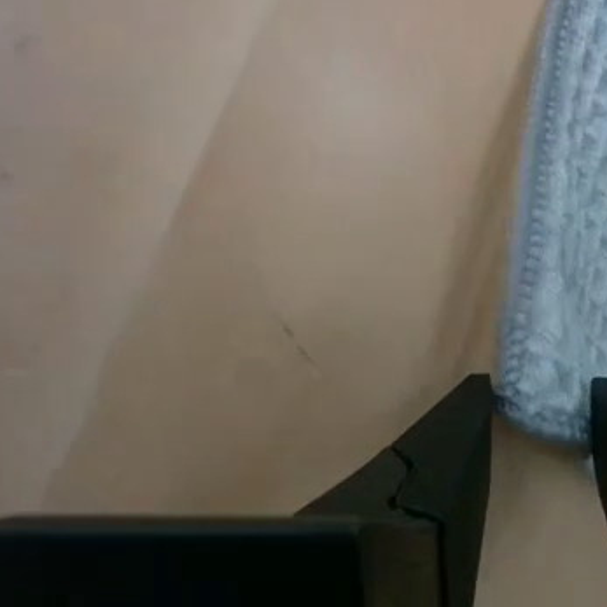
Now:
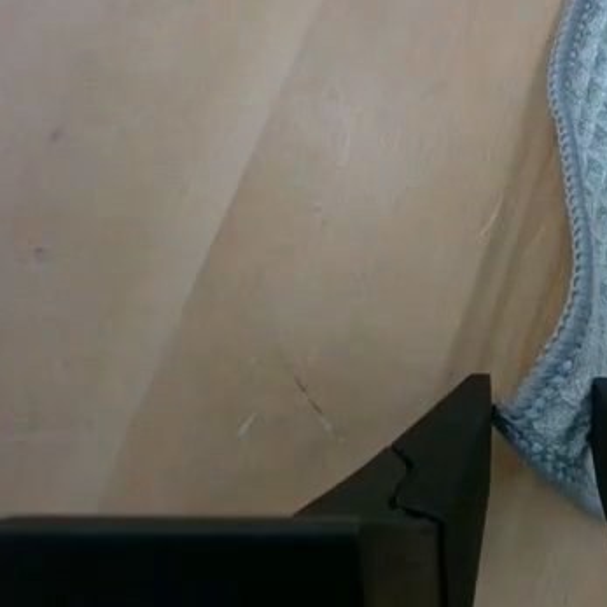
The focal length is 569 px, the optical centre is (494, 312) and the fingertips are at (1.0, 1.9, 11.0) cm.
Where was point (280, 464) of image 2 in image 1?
[267, 413]
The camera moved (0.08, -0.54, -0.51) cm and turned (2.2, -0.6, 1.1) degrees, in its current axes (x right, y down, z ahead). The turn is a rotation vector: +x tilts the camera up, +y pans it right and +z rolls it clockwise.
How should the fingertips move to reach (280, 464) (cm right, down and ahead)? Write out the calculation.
In image 1: (267, 413)
Lens distortion: small
With the camera's turn undone = (267, 413) rotated by (-2.2, 0.6, -1.1) degrees = (274, 440)
Disparity in y = 440 - 464 = -24 px
Pixels from centre = 440 - 312 = 128 px
Depth = (focal length * move down - pixels from centre * move ahead) / disparity = (569 * (-0.54) - 128 * (-0.51)) / (-24) = (-307.26 - (-65.28)) / (-24) = -241.98 / (-24) = 10.1 cm
Right of the camera = (x - centre x) * depth / focal length = (280 - 494) * 10.1 / 569 = -3.8 cm
Down from the camera = (y - centre y) * depth / focal length = (464 - 312) * 10.1 / 569 = 2.7 cm
From the fingertips = (right, down, depth) - fingertips = (-3.8, 2.7, 10.1) - (1.0, 1.9, 11.0) = (-4.8, 0.8, -0.9) cm
If I closed now, would that point be between the fingertips? maybe
